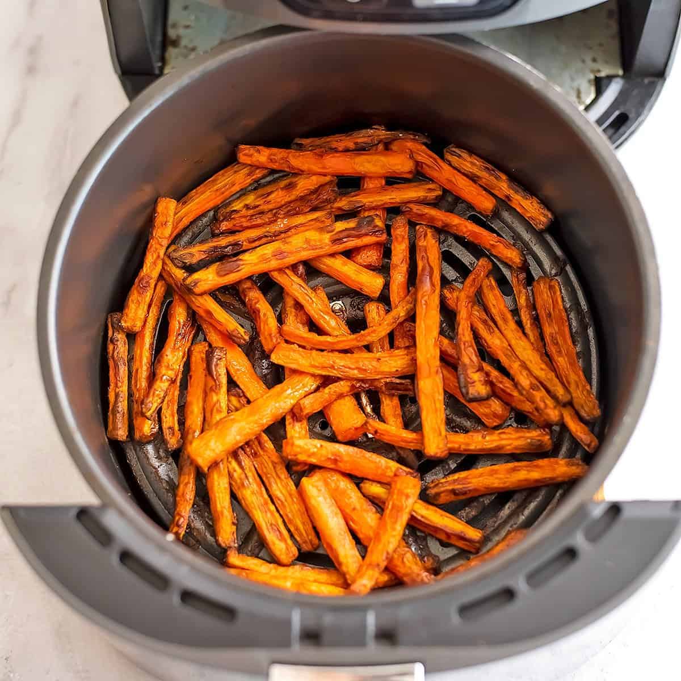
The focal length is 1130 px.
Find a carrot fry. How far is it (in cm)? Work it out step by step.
Location: (429, 343)
Edges: (423, 225), (433, 457)
Apparent size = sqrt((433 - 423)^2 + (457 - 225)^2) = 232 px
Actual size: about 8.8 cm
Distance from the camera = focal length * actual size / apparent size = 1130 * 8.8 / 232 = 42.9 cm
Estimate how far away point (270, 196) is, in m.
0.455
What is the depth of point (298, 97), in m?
0.443
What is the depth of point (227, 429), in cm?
41.7
